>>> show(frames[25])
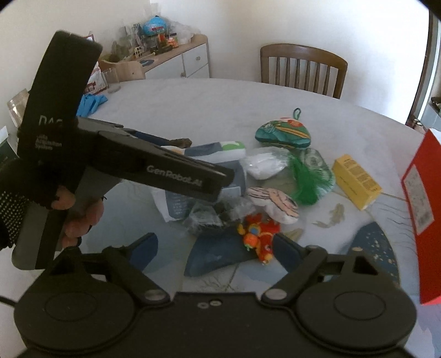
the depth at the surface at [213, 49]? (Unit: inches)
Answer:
approx. 39.7 inches
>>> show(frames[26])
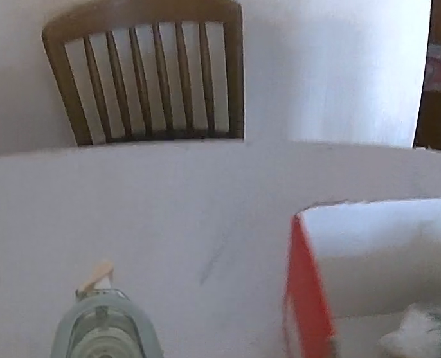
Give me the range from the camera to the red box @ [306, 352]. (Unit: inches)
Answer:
approx. 10.7 inches
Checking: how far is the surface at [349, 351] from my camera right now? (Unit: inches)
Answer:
approx. 13.1 inches
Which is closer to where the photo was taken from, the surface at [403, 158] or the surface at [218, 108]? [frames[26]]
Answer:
the surface at [403, 158]
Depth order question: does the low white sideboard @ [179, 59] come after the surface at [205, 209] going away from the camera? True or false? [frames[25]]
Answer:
true
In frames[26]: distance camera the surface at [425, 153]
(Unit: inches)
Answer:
approx. 21.4 inches
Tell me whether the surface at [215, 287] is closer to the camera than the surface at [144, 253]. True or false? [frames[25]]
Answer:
false
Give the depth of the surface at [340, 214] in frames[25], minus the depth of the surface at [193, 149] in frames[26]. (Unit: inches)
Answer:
-13.2 inches
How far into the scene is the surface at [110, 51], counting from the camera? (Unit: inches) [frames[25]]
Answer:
approx. 26.6 inches
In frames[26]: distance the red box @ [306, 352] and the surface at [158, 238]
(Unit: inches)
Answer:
approx. 8.1 inches
